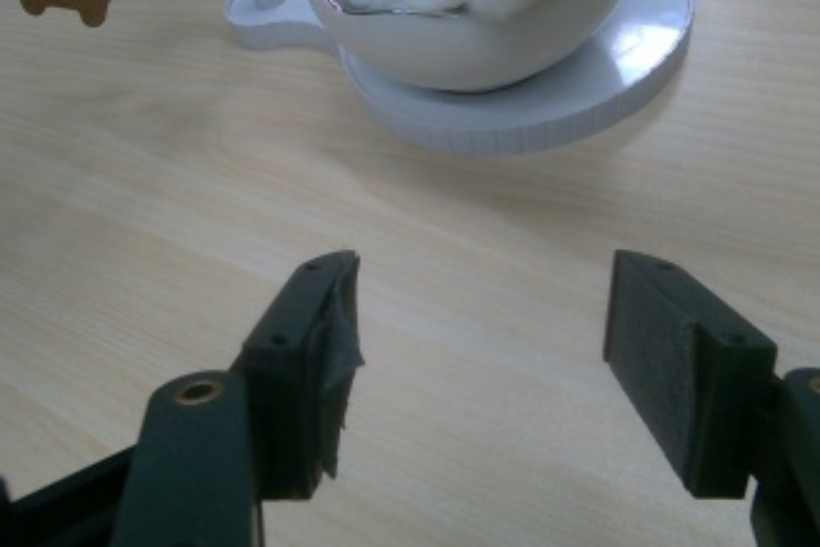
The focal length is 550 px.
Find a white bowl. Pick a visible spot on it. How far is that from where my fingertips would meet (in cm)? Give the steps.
Where the fingertips would meet: pixel (477, 286), depth ≈ 11.2 cm
White bowl: pixel (466, 53), depth ≈ 18.9 cm
Ahead = object depth − fingertip depth = 18.9 − 11.2 = 7.7 cm
Right of the fingertips ≈ 0.2 cm
Down from the fingertips ≈ -7.7 cm
Distance = √(ahead² + right² + down²) = √(7.7² + 0.2² + (-7.7)²) = 10.9 cm
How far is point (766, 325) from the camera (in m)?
0.169
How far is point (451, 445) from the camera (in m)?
0.170
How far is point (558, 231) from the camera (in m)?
0.204
